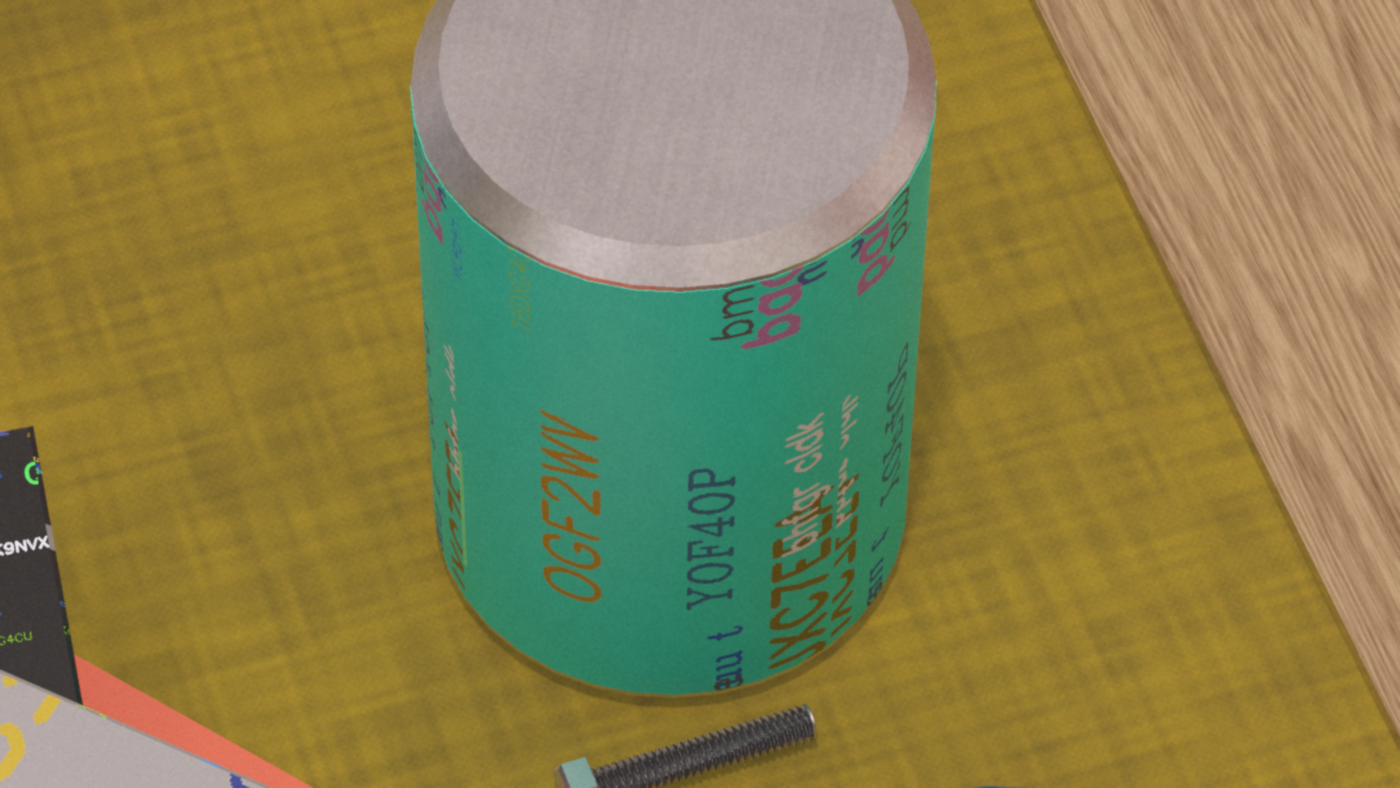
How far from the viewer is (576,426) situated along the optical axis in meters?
0.72

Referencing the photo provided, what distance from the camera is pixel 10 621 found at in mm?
744

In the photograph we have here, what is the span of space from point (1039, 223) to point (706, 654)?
11.2cm

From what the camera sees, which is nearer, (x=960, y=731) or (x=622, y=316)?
(x=622, y=316)

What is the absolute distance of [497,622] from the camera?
0.77 m

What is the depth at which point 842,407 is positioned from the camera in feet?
2.38

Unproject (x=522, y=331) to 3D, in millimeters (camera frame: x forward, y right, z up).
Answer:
(708, -25, 9)

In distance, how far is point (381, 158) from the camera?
0.84 meters

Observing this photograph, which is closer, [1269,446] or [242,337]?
[242,337]

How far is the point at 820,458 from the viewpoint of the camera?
2.406ft

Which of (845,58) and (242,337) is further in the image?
(242,337)

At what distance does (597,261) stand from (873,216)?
3.9 cm

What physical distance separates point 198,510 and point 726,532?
0.10m

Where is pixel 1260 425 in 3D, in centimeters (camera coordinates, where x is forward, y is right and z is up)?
(158.5, 17.6, -1.0)

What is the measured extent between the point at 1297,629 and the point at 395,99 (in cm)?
17.9

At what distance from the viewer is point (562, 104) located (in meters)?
0.70

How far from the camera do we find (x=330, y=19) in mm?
857
